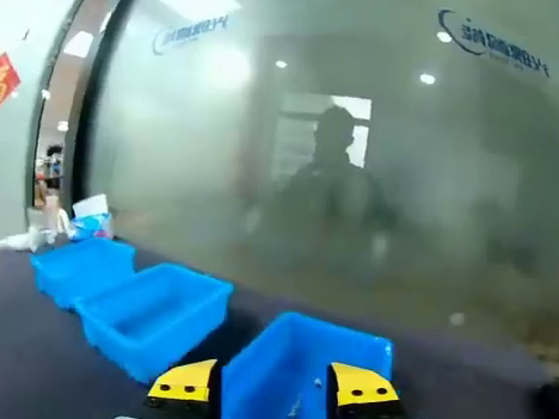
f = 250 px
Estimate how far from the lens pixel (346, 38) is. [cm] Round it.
35 cm
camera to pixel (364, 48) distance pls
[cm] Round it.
34 cm
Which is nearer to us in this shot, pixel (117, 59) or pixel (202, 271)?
pixel (202, 271)
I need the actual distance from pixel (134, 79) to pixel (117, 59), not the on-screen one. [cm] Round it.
19 cm
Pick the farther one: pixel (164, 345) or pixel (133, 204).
pixel (133, 204)
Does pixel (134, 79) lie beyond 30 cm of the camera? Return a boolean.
true
